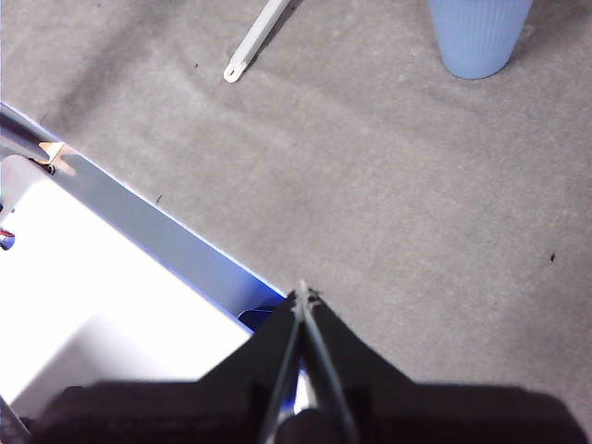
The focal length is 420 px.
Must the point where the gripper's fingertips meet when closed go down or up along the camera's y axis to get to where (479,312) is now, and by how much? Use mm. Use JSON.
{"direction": "down", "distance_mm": 40}

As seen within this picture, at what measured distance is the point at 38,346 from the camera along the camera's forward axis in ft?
1.349

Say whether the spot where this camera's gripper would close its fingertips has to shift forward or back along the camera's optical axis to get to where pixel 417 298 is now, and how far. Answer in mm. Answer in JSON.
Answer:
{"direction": "forward", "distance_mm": 183}

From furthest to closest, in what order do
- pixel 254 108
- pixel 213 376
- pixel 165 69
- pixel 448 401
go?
pixel 165 69
pixel 254 108
pixel 213 376
pixel 448 401

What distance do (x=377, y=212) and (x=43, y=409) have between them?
0.358m

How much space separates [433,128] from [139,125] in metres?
0.311

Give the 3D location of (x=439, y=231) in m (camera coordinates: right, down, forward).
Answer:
(0.106, 0.009, 0.326)

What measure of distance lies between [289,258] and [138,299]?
0.507 feet

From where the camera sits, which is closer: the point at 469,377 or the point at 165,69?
the point at 469,377

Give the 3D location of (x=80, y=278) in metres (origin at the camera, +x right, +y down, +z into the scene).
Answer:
(-0.225, 0.059, 0.422)

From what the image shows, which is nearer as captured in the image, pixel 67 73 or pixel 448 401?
pixel 448 401

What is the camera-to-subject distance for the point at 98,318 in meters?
0.400

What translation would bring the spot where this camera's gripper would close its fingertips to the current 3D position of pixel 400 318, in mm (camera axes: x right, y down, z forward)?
(73, 48, 183)

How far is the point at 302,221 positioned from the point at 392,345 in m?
0.126

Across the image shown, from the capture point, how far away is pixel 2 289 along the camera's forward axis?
17.63 inches

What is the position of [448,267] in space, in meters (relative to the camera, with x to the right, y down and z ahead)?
(0.109, 0.036, 0.316)

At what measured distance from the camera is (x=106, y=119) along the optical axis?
479mm

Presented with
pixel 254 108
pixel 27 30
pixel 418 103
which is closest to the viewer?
pixel 418 103

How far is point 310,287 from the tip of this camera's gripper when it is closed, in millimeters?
215

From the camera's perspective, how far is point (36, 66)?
1.803 ft

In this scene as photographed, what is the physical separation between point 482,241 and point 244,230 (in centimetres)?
20.0

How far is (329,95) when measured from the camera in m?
0.395

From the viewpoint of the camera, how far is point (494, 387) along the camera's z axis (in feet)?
0.195

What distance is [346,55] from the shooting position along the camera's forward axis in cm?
40.3

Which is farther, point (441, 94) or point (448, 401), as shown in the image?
point (441, 94)

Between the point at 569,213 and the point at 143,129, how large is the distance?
408mm

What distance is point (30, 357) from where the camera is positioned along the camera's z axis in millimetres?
411
